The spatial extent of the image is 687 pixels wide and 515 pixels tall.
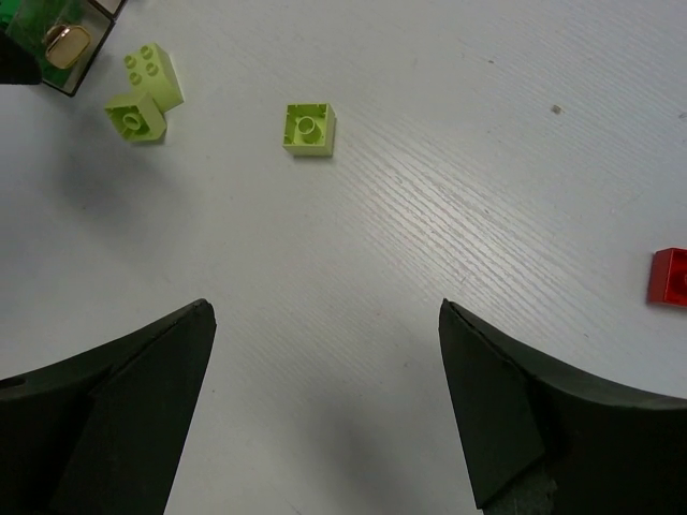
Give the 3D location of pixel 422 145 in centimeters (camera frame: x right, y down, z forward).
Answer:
(5.5, -8.3, 29.6)

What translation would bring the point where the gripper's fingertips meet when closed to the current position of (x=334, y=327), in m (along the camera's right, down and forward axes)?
(0.000, 0.029, 0.149)

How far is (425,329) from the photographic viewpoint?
28.4 cm

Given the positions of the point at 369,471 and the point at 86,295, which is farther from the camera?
the point at 86,295

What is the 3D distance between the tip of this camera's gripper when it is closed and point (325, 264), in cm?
15.6

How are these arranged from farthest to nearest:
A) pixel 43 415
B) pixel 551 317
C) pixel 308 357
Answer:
pixel 308 357 → pixel 551 317 → pixel 43 415

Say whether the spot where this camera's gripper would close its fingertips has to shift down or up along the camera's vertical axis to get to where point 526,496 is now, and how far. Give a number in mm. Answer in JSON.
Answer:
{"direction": "down", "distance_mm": 29}

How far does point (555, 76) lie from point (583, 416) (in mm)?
284

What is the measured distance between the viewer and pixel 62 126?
373mm

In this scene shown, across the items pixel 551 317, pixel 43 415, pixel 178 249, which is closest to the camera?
pixel 43 415

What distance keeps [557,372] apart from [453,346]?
47 mm

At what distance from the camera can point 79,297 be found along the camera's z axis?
1.151 ft

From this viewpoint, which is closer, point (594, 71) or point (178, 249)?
point (594, 71)

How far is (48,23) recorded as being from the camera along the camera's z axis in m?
0.326

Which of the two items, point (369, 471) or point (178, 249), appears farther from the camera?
point (178, 249)

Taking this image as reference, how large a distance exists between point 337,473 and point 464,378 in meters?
0.206

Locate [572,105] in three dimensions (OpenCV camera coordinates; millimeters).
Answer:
(151, -105, 275)

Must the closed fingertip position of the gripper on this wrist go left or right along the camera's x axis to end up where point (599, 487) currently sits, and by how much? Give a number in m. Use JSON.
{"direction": "right", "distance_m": 0.044}

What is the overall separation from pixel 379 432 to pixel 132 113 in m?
0.301

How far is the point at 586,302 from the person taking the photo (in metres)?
0.262

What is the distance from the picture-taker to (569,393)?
0.233 feet

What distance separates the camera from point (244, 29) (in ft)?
1.111

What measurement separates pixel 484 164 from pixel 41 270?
1.232ft

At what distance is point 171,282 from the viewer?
1.089ft

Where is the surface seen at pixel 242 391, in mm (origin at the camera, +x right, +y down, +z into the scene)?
(-75, 94, 310)

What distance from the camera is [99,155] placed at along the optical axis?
360 millimetres

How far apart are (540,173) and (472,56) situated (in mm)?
96
